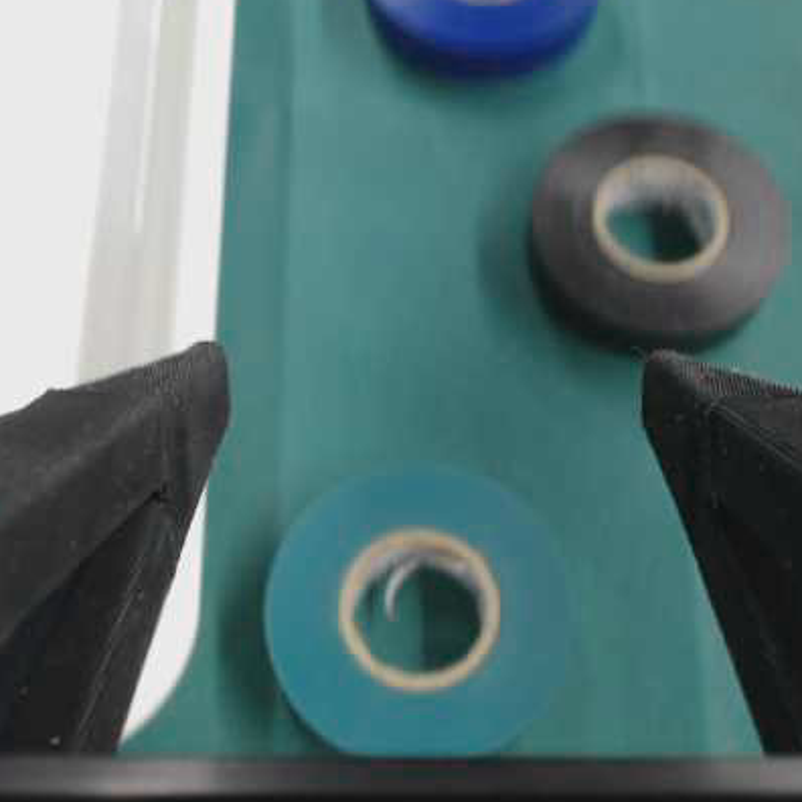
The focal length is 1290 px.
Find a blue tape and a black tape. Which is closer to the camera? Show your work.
Blue tape: at (442, 27), depth ≈ 37.9 cm
Black tape: at (681, 304), depth ≈ 33.9 cm
Depths: 33.9 < 37.9
Closer: black tape
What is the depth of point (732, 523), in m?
0.139
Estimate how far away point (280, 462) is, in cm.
33.3
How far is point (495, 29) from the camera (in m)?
0.379
